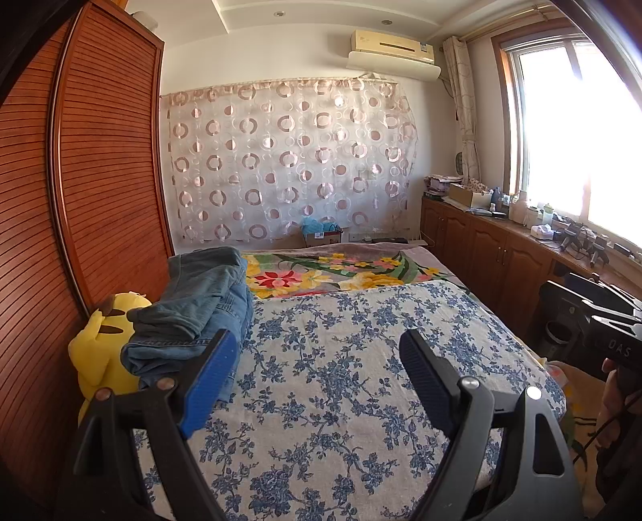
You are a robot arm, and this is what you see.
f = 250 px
The camera sees point [289, 400] at a depth of 0.31 metres.
The depth of point [194, 72] is 1.51 metres.
distance from point [289, 400] to point [194, 72] is roughly 2.55 metres
Of point [366, 221] and point [267, 380], the one farther from the camera is point [366, 221].
From the lens, point [450, 423] is about 0.06 metres away.
